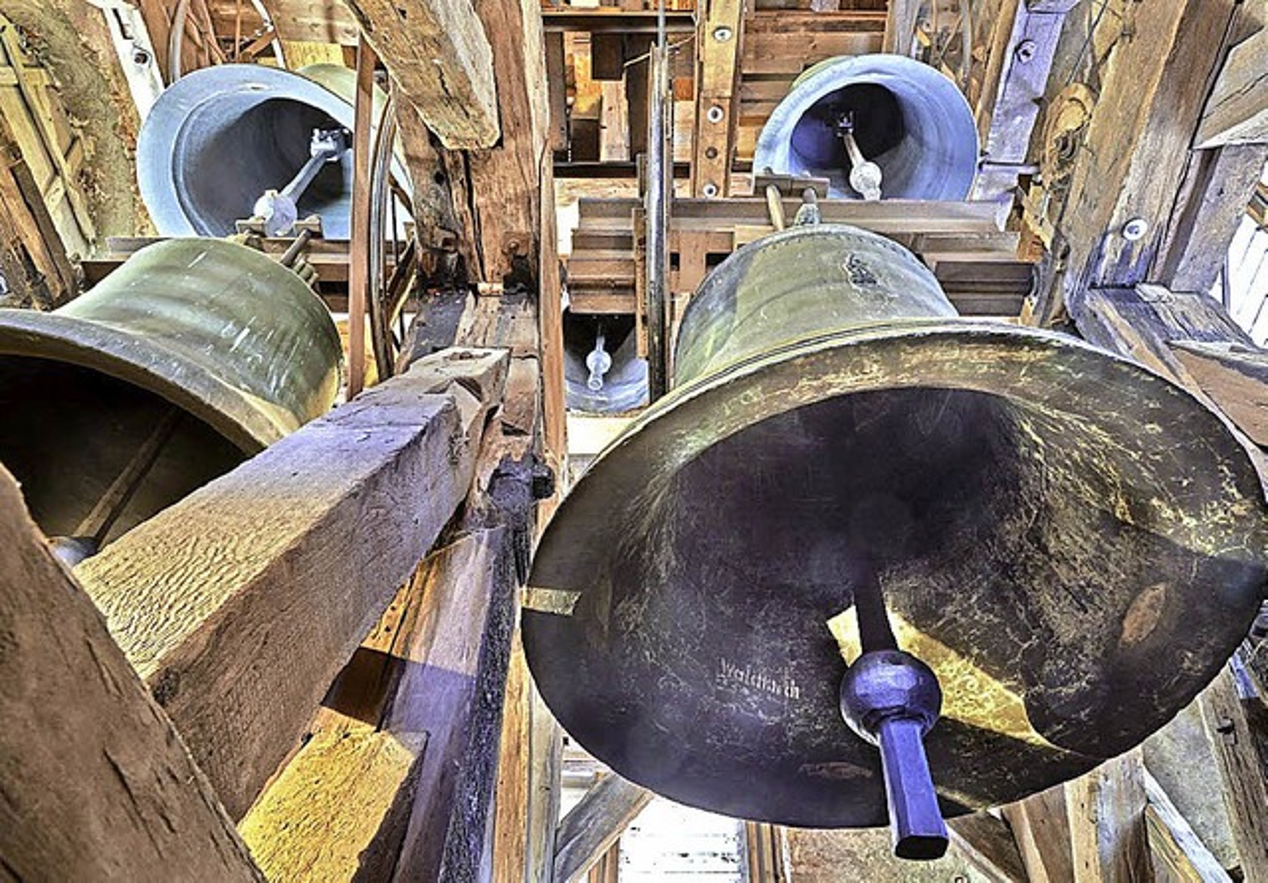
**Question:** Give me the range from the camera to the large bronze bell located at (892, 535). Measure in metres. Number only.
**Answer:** 2.43

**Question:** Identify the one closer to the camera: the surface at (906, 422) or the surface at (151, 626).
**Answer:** surface at (151, 626)

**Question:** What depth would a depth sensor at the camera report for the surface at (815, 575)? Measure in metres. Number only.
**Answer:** 2.41

